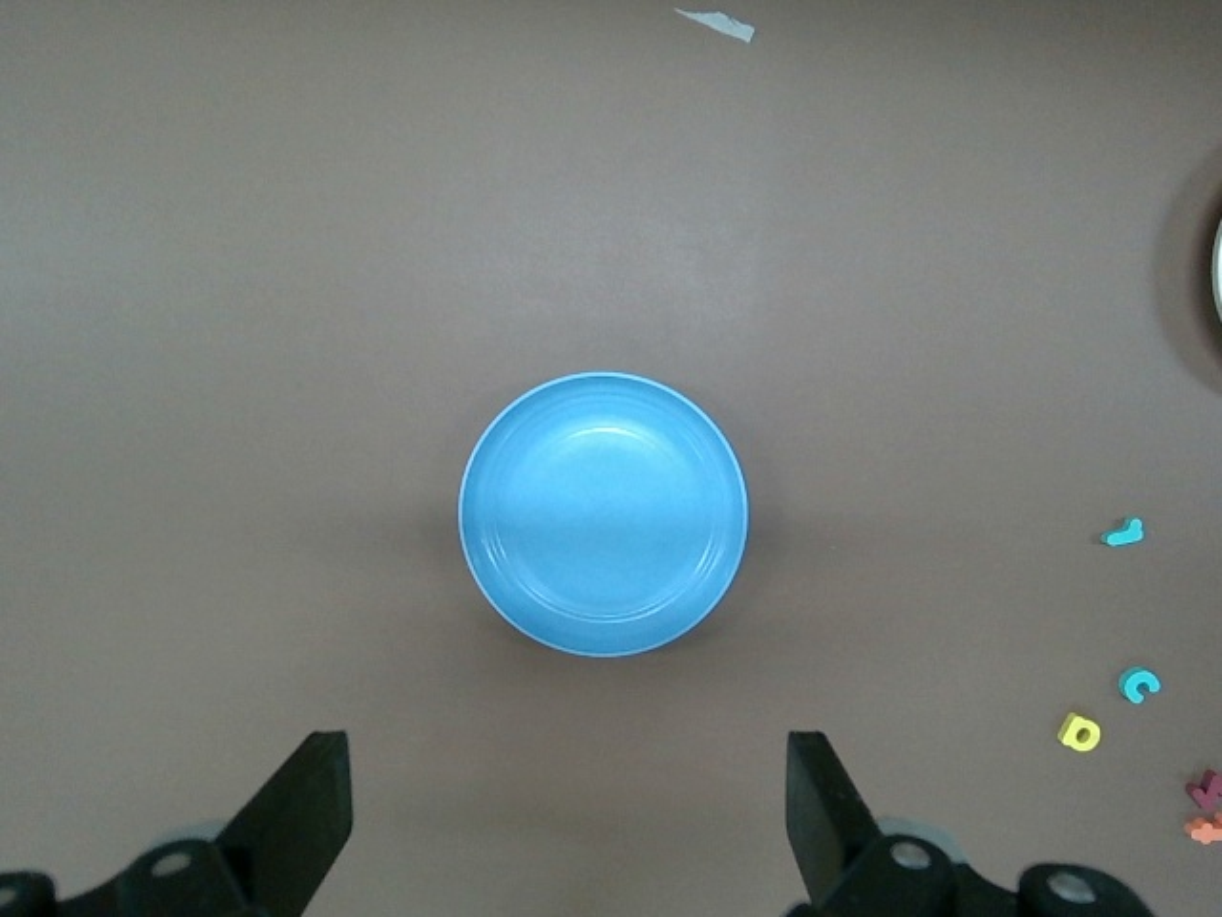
[INFO] true width of the blue plate (m): 0.197
[INFO] camera range to the blue plate (m): 0.523
